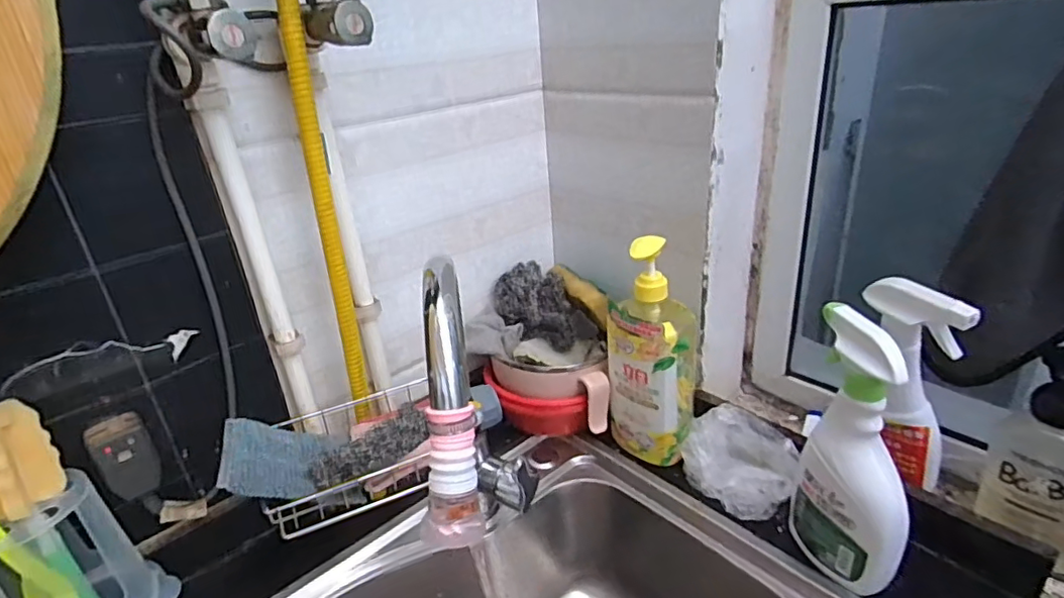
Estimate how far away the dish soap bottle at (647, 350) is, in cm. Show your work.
Opposite edges: (653, 234), (653, 465)
Real span ≈ 25.9 cm
Apparent span = 465 - 234 = 231 px
Focal length ≈ 580 px
Distance from the camera = focal length × real span / apparent span = 580 × 25.9 / 231 = 65.0 cm
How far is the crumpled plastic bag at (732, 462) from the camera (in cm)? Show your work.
Opposite edges: (691, 428), (790, 497)
Real span ≈ 13.4 cm
Apparent span = √((790 - 691)² + (497 - 428)²) = 121 px
Distance from the camera = focal length × real span / apparent span = 580 × 13.4 / 121 = 64.2 cm
